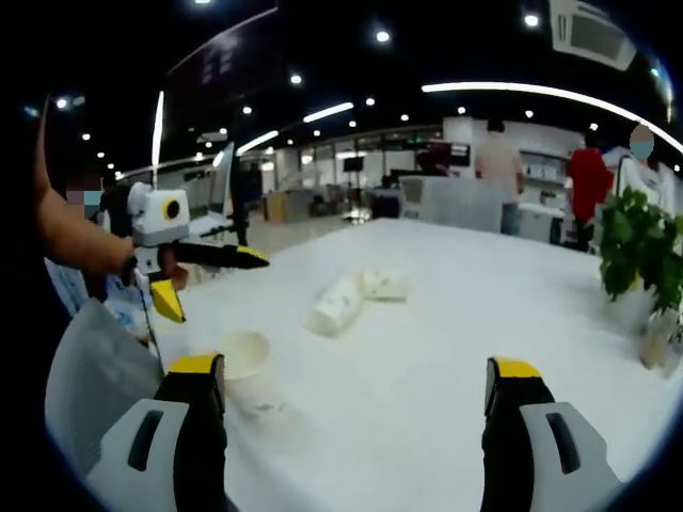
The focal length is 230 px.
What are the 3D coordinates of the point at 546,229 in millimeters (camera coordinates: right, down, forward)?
(2307, -348, 1936)

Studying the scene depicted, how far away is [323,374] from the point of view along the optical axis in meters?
0.278

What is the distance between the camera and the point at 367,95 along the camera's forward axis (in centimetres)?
357.9

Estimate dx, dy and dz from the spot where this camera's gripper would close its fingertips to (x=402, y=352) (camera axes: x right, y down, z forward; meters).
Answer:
(0.064, 0.085, 0.186)

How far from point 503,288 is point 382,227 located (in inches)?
27.38

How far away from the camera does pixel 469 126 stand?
12.879 feet

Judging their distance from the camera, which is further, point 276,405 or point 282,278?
point 282,278

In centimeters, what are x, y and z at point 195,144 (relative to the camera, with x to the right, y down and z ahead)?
(-430.3, -314.9, 450.9)

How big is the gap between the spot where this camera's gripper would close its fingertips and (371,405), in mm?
156

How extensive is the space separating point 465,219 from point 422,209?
25.3 centimetres

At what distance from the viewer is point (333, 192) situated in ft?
18.659

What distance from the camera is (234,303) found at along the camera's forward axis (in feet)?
1.517

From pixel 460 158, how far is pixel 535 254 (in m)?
2.528

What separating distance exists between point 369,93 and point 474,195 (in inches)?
152.78

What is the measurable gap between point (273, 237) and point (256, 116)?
2.790m

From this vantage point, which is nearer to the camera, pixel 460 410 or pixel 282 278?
pixel 460 410

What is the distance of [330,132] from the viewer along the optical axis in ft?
17.369

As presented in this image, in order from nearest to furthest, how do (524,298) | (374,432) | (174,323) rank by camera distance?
(374,432) → (174,323) → (524,298)

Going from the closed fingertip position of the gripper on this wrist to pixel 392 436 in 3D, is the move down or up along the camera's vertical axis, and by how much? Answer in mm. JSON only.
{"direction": "down", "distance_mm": 134}

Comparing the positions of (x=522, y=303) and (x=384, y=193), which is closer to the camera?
(x=522, y=303)

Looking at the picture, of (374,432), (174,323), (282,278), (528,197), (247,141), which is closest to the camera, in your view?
(374,432)

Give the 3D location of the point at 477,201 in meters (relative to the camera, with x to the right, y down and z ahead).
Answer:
(0.631, -0.294, 0.995)

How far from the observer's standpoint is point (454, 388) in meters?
0.234

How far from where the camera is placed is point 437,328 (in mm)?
360

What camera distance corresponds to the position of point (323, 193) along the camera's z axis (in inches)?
222.86

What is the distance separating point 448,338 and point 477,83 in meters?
3.814

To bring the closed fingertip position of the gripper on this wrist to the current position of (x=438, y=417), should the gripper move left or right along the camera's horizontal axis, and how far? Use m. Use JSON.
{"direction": "right", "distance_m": 0.086}
